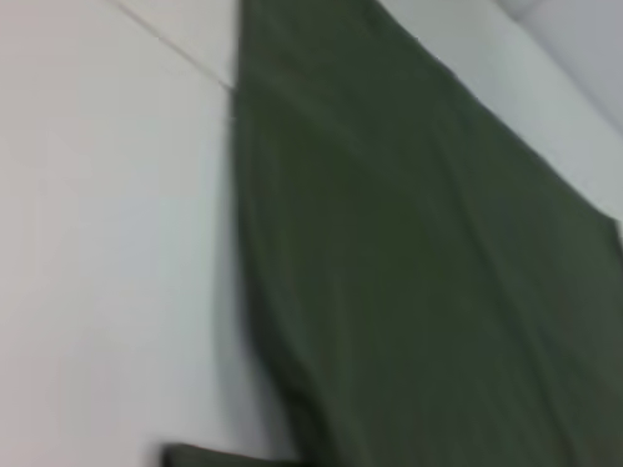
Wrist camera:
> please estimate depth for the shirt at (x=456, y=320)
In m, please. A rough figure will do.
Maybe 0.44 m.
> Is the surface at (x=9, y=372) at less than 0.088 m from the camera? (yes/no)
no
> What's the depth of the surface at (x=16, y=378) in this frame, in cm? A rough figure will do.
Maybe 22 cm.
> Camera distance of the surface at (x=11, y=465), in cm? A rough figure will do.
It's roughly 20 cm from the lens.
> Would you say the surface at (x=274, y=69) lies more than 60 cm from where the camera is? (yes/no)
no
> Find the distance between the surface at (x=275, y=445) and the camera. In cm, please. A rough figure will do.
It's 28 cm away.
